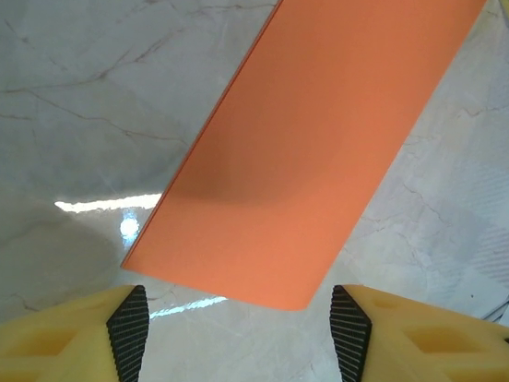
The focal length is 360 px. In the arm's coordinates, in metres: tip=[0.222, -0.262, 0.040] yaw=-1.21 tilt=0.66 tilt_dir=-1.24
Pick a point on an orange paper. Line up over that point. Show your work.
Orange paper: at (272, 188)
Going straight down, the gripper lands at: (190, 256)
Offset right in the picture ≈ 0.032 m
Offset up in the picture ≈ 0.013 m
Picture right, in the arm's axes = (cos(yaw), sin(yaw)) = (cos(-1.21), sin(-1.21)) = (0.353, -0.936)
Picture up, in the arm's axes = (-sin(yaw), cos(yaw)) = (0.936, 0.353)
Move = offset right × picture right + offset up × picture up = 0.032 × (0.353, -0.936) + 0.013 × (0.936, 0.353) = (0.023, -0.025) m
Goal = tip + move = (0.222, -0.262) + (0.023, -0.025) = (0.245, -0.287) m
Distance to move = √(0.023² + (-0.025)²) = 0.034 m
Lined up before the move (within 0.02 m)? 0.034 ≥ 0.02, so no
